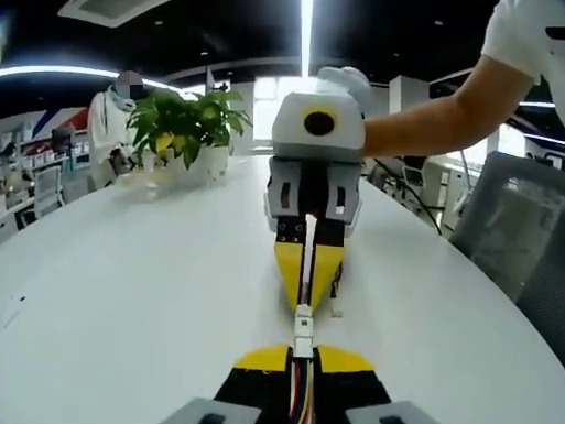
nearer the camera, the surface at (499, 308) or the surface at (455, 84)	The surface at (499, 308).
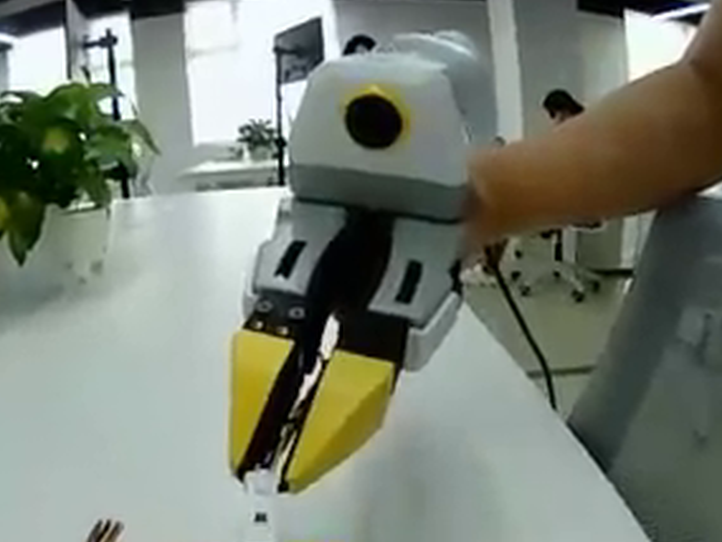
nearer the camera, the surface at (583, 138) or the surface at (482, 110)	The surface at (482, 110).
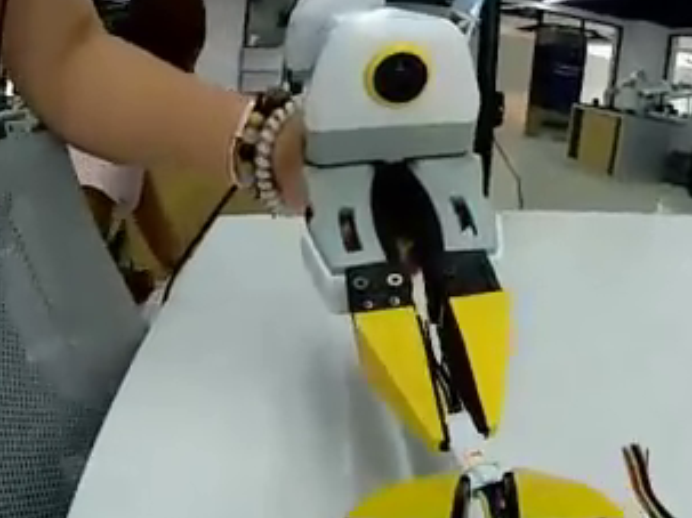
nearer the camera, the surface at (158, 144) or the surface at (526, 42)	The surface at (158, 144).
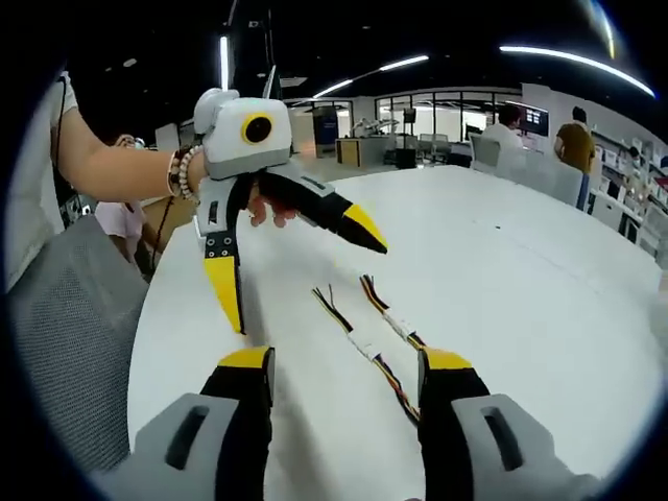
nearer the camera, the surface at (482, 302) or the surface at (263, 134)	The surface at (263, 134).
